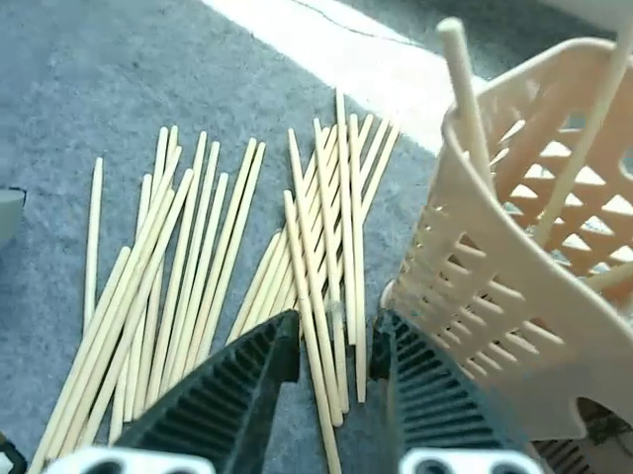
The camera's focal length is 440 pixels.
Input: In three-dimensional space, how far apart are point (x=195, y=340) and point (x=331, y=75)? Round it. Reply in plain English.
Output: Going straight from point (x=195, y=340) to point (x=331, y=75) covers 22 cm.
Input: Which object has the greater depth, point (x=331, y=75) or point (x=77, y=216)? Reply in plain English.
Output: Measured from the camera, the farther of point (x=331, y=75) and point (x=77, y=216) is point (x=331, y=75).
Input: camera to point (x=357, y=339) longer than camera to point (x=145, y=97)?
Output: No
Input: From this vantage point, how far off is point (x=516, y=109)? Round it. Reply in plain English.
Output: The camera depth at point (x=516, y=109) is 15 cm.
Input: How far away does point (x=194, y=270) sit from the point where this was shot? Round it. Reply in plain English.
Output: From the look of it, point (x=194, y=270) is 27 cm from the camera.
